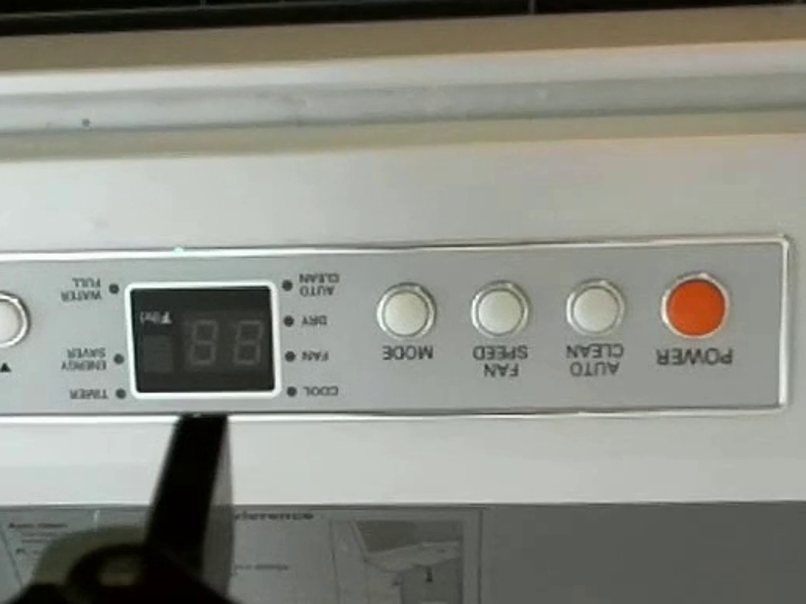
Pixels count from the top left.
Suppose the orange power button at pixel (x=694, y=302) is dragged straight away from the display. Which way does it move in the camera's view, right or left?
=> Right
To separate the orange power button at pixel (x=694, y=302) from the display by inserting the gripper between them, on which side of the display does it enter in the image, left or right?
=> Right
